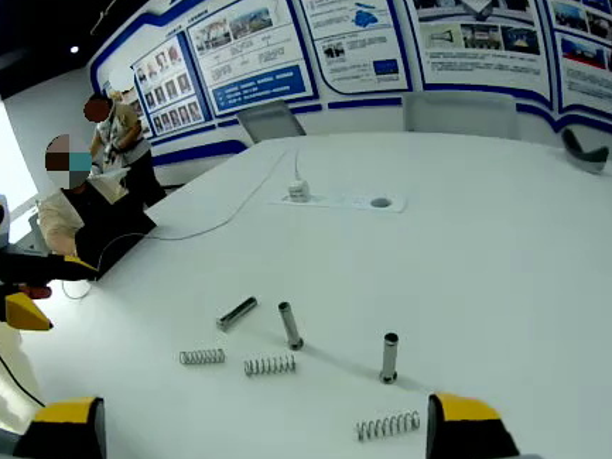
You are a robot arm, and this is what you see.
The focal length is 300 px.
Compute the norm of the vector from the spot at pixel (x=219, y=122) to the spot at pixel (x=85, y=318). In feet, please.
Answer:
9.2
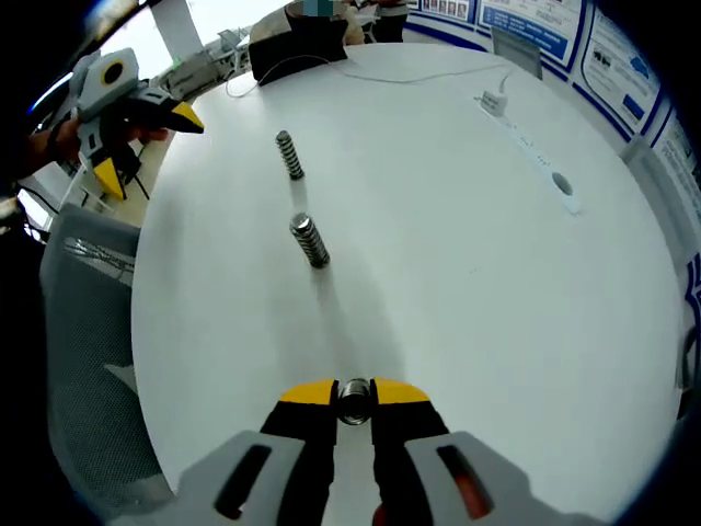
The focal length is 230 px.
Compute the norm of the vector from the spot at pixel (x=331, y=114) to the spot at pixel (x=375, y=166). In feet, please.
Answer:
0.4
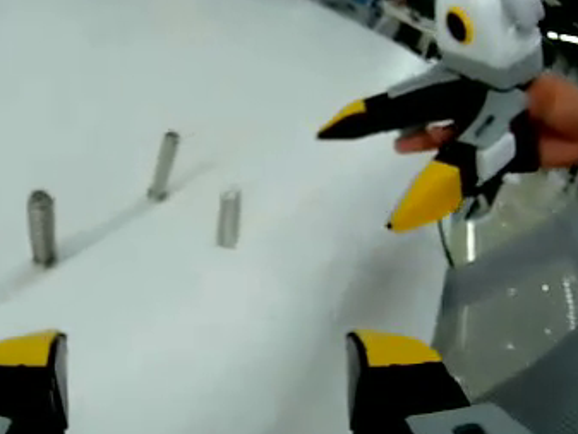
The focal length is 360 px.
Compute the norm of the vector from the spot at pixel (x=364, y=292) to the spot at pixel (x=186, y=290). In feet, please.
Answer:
0.5
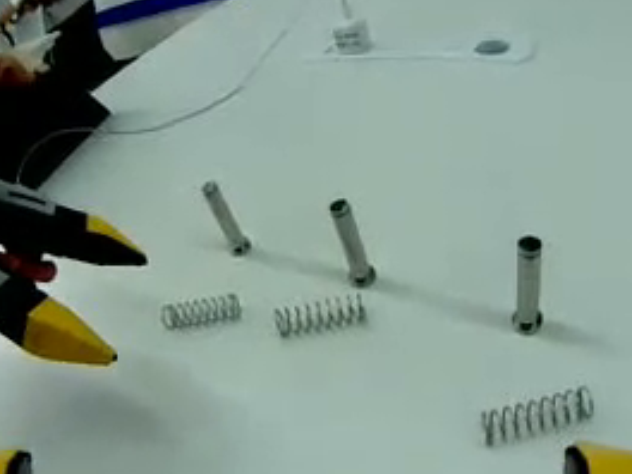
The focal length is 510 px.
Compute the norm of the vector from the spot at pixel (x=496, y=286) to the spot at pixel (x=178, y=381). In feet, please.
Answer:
0.6
